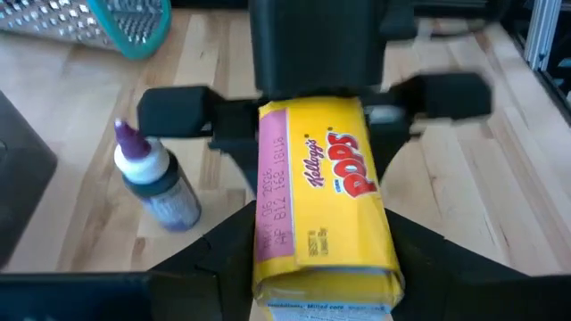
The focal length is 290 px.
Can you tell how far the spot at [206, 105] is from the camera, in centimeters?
Roughly 15.6 cm.
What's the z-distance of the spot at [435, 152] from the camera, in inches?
Roughly 11.7 in from the viewpoint.
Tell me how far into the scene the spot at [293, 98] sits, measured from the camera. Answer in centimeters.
It's about 10.6 cm away.
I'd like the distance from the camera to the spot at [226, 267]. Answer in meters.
It's 0.063 m away.
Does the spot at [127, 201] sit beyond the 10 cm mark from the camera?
Yes.
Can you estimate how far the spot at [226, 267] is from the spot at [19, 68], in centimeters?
I get 41.0 cm.
